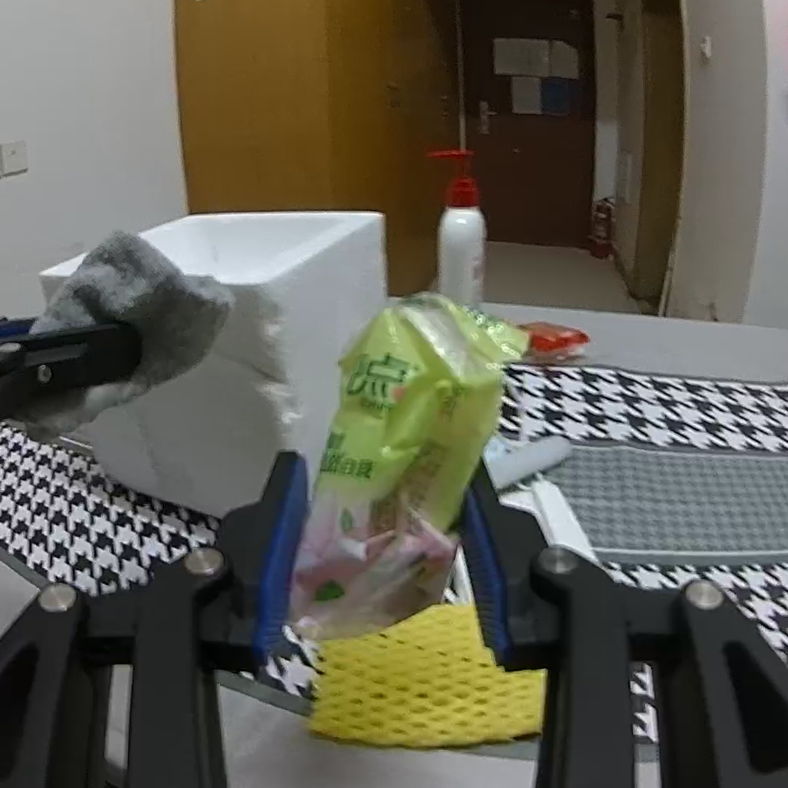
[request] Test: the green tissue pack at pixel [419, 403] width greater than 5 centimeters?
[reply] No
[request] What is the depth value of the table at pixel [748, 567]?
[reply] 22.0 centimeters
